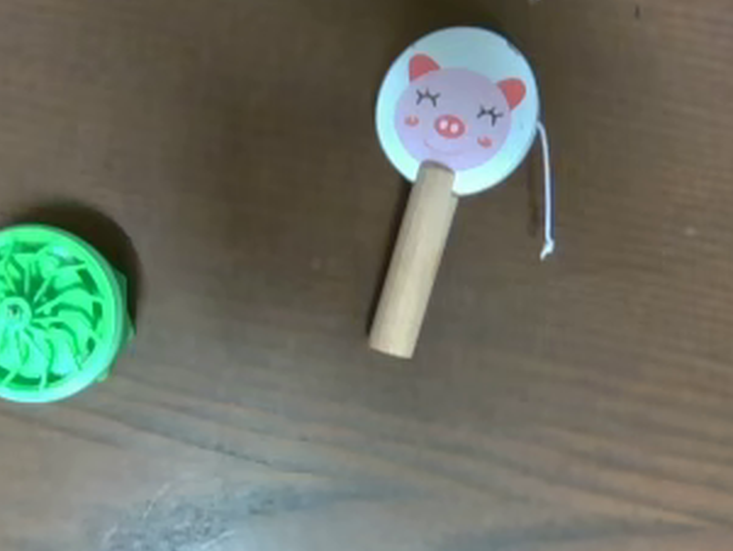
Q: From the camera, how far is the green toy at 40,327?
A. 355 millimeters B. 147 millimeters C. 228 millimeters
A: C
Q: What is the distance between the camera and the wooden handle at 429,210?
A. 240 millimeters B. 113 millimeters
A: A
Q: Can you estimate how wide the white face disc at 456,115 actually is?
A. 48 millimeters B. 99 millimeters C. 11 millimeters D. 23 millimeters
A: A
Q: Estimate depth: the white face disc at 456,115.
A. 148 millimeters B. 239 millimeters
A: B
